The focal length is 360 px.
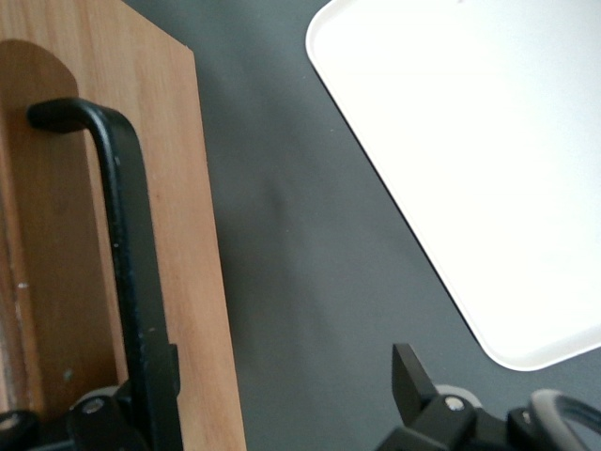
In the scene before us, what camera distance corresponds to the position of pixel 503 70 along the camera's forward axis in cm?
30.9

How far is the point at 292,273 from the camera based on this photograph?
1.258 feet

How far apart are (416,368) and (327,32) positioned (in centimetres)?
33.1

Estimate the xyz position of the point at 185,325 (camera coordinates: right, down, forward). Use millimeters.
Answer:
(-62, 52, 187)

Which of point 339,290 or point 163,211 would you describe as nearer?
point 163,211

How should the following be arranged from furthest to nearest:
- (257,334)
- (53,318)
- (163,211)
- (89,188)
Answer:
(257,334), (163,211), (89,188), (53,318)

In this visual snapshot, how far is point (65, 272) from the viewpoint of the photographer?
12.8cm

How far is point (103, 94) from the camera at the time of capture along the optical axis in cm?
16.2

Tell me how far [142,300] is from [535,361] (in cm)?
34.7

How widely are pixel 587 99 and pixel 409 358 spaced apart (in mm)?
298

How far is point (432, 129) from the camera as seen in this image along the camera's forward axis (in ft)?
1.082

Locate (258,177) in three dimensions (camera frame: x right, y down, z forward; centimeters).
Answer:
(-4.9, -5.2, 38.5)

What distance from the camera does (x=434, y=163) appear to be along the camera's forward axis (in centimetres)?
33.2

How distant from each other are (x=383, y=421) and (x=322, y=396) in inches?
2.61

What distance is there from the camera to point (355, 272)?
363 millimetres

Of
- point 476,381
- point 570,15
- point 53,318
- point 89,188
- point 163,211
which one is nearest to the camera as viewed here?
point 53,318

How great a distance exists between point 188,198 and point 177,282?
5.3 cm

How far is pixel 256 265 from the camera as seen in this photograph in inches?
15.53

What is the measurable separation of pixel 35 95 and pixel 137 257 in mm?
74

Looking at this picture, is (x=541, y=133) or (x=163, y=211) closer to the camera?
(x=163, y=211)

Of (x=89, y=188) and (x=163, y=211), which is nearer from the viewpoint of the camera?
(x=89, y=188)

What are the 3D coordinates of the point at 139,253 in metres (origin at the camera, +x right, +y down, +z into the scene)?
(-0.051, 0.008, 0.110)

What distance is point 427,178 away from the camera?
335mm
